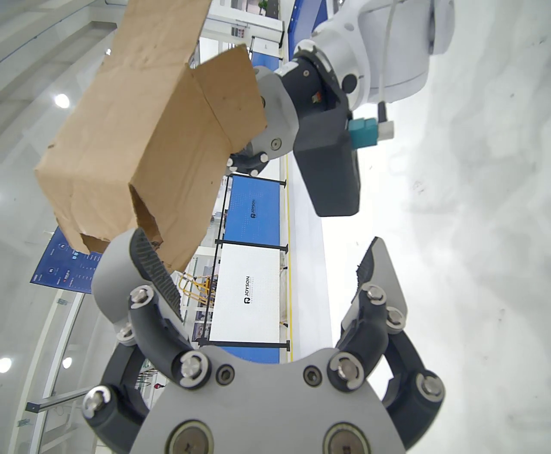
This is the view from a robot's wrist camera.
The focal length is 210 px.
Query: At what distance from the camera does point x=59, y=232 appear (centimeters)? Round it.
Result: About 257 cm from the camera.
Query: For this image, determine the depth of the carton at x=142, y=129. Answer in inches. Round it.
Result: Maybe 5 in.
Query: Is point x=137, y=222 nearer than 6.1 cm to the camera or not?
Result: Nope.
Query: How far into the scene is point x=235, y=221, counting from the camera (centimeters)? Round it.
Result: I'd estimate 339 cm.
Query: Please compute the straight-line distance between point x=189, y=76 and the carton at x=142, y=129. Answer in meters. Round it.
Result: Straight line: 0.05 m.
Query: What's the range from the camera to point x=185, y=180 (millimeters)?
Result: About 140 mm from the camera.
